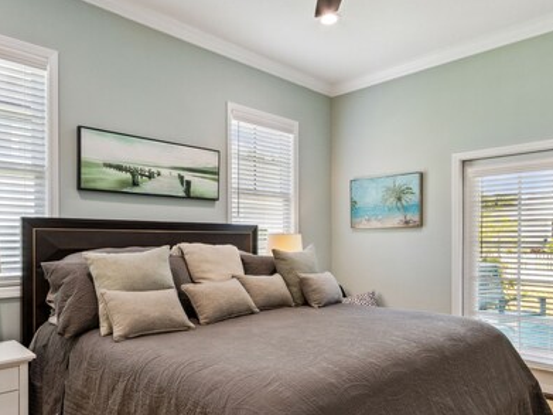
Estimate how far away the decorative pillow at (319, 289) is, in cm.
309.2
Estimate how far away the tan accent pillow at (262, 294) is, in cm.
291.6
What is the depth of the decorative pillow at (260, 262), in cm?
321.9
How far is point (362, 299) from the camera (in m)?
4.320
